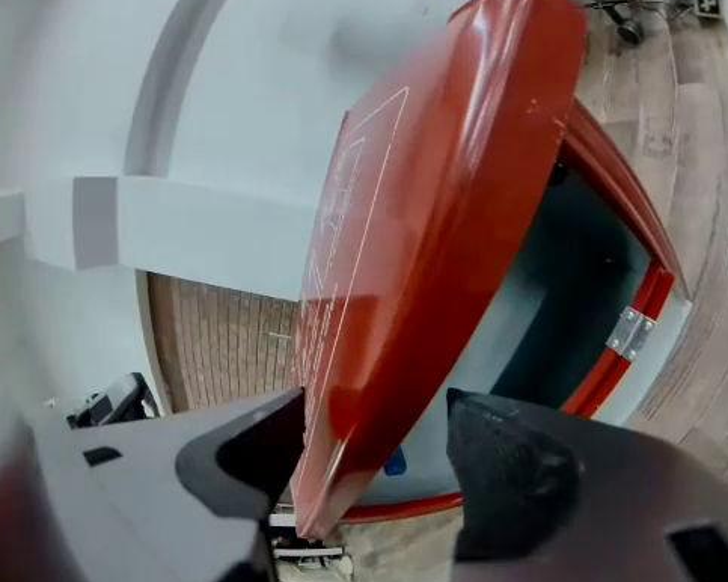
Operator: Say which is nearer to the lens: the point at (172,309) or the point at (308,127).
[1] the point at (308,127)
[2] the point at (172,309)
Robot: [1] the point at (308,127)
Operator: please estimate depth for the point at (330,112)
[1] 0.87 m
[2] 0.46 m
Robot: [1] 0.87 m
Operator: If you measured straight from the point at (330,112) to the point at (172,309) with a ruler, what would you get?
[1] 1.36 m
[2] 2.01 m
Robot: [1] 1.36 m
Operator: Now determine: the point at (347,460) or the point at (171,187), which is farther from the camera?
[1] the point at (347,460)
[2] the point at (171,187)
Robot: [2] the point at (171,187)
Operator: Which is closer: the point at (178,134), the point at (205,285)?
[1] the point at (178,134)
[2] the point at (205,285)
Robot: [1] the point at (178,134)
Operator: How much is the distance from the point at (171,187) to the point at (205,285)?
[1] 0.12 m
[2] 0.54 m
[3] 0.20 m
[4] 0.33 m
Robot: [2] 0.54 m
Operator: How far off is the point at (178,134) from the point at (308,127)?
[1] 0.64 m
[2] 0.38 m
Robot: [1] 0.64 m
